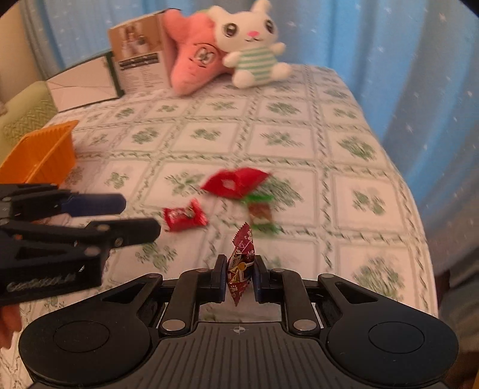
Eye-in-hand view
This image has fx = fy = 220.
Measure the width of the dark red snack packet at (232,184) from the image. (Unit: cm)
About 2.7 cm, judging by the image.

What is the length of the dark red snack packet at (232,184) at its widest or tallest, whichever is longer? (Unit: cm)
It comes to about 6.1 cm.

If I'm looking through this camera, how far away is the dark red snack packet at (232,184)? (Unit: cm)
21.1 cm, roughly.

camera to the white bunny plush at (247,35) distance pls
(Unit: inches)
12.1 in from the camera.

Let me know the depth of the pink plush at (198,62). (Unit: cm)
Around 36.6 cm.

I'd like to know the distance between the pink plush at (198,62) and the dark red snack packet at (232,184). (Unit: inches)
~12.2 in

